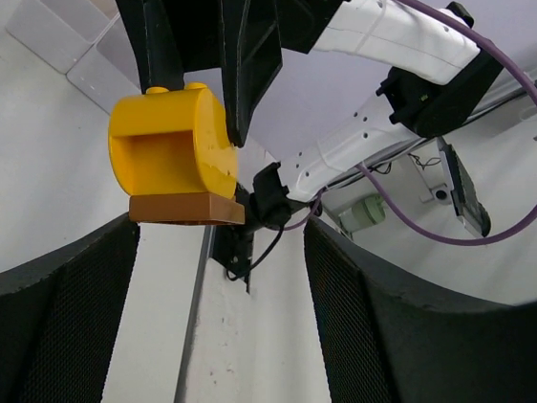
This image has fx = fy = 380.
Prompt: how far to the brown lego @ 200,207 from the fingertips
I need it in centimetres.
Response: 1.9 cm

